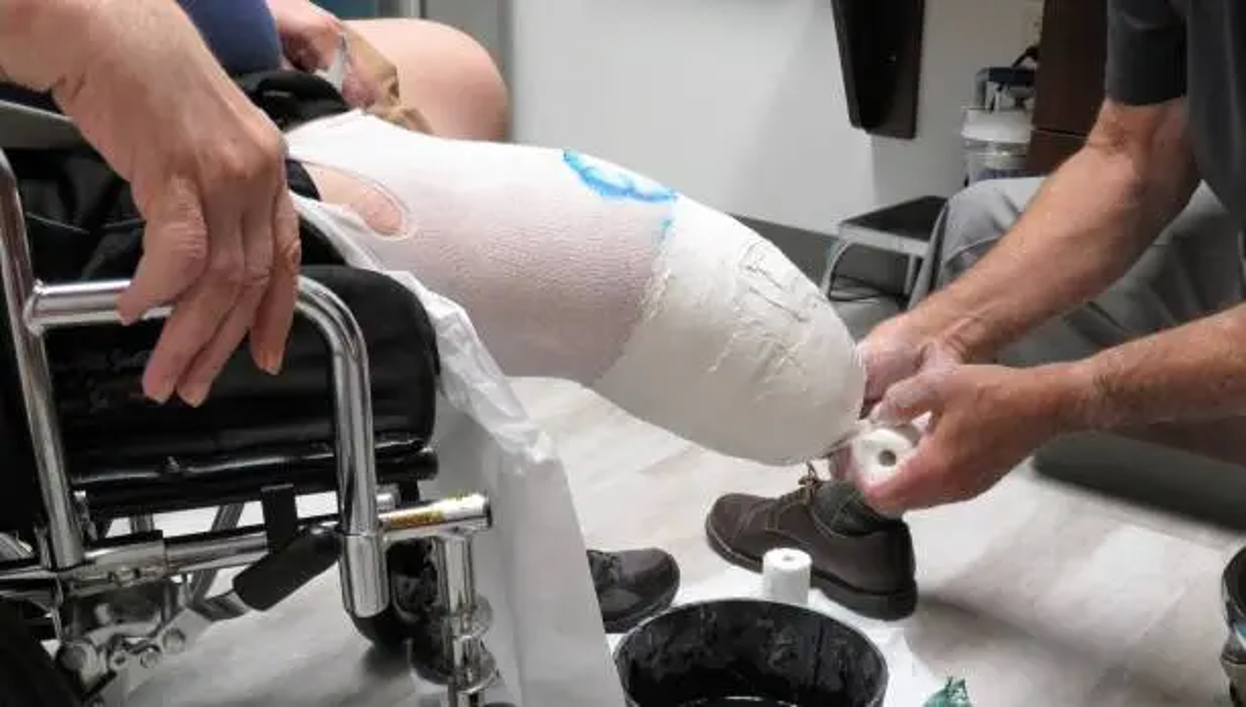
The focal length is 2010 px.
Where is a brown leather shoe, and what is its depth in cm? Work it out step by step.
Position in the image: (827, 538)
Edge pixels: (715, 504), (915, 581)
Apparent size = √((915 − 715)² + (581 − 504)²) = 214 px
Physical size ≈ 26.3 cm
Distance = focal length × physical size ÷ apparent size = 2010 × 26.3 ÷ 214 = 247.0 cm
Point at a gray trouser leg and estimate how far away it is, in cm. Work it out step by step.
Position in the image: (1118, 310)
Edge pixels: (931, 257), (1240, 286)
Apparent size = √((1240 − 931)² + (286 − 257)²) = 310 px
Physical size ≈ 39.6 cm
Distance = focal length × physical size ÷ apparent size = 2010 × 39.6 ÷ 310 = 256.8 cm
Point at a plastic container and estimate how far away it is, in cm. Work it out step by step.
Position in the image: (996, 143)
Edge pixels: (982, 180), (1008, 109)
Apparent size = √((1008 − 982)² + (180 − 109)²) = 76 px
Physical size ≈ 11.7 cm
Distance = focal length × physical size ÷ apparent size = 2010 × 11.7 ÷ 76 = 309.4 cm
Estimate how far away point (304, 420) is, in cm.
174.4
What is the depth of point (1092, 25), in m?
2.882
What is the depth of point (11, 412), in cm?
165.6
